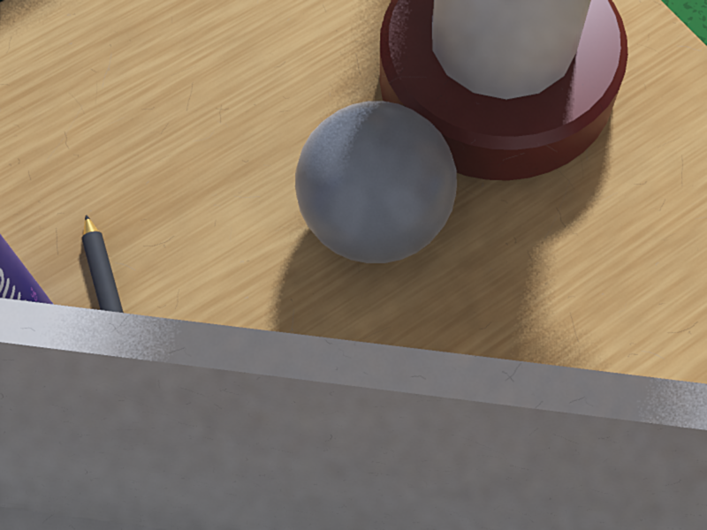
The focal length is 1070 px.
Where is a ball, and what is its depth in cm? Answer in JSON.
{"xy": [376, 182], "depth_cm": 40.8}
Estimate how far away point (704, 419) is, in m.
0.207
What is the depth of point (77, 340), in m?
0.217
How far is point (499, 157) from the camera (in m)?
0.456
